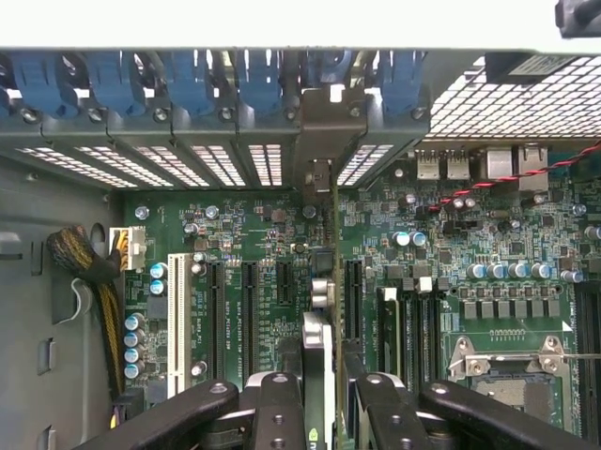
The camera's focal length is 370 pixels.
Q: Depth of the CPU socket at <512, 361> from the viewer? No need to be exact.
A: 9 in
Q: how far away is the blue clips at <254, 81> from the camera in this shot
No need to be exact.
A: 4 in
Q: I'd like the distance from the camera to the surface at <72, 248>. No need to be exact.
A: 6 in
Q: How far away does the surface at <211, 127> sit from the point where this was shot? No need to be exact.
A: 5 in
